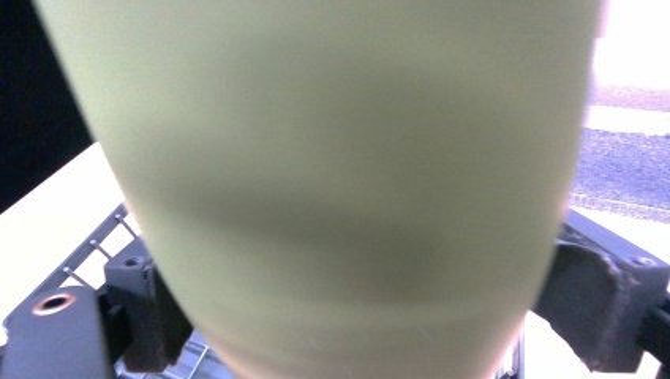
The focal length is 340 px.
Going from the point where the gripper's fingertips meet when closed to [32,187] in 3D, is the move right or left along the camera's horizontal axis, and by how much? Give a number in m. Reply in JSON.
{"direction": "left", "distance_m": 0.793}

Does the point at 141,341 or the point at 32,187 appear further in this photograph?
the point at 32,187

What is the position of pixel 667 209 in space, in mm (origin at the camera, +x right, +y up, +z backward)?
(1024, -62, -1050)

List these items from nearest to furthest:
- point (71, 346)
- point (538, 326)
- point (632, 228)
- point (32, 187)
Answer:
point (71, 346) → point (538, 326) → point (632, 228) → point (32, 187)

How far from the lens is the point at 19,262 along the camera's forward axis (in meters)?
0.33

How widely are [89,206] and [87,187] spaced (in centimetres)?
3.6

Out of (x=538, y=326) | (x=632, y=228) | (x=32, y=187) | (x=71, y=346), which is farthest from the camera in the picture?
(x=32, y=187)

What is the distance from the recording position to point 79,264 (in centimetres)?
19.3

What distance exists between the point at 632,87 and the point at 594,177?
0.53 m

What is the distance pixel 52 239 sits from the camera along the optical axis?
1.136ft

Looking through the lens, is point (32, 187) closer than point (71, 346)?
No

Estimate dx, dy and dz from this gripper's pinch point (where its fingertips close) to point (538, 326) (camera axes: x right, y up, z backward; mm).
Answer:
(129, -86, -119)

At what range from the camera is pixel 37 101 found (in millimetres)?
862

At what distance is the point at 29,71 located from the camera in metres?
0.84

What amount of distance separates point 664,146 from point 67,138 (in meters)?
1.95

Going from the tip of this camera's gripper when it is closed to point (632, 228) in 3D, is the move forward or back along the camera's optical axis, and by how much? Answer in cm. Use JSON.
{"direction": "forward", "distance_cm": 16.1}

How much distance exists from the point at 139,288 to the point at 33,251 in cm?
37.8

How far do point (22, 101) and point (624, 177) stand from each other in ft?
5.86

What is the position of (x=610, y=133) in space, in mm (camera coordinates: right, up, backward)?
(1064, 215, -1312)

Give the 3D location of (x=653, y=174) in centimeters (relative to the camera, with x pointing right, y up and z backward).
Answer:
(107.6, 4.9, -115.1)

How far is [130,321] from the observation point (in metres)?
0.07

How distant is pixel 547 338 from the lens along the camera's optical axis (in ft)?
0.74

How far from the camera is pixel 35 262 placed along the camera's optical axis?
32.8 cm

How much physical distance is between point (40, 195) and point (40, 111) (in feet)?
2.16

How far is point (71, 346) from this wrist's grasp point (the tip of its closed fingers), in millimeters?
80

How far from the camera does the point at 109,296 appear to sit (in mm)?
67

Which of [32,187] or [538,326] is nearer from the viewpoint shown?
[538,326]
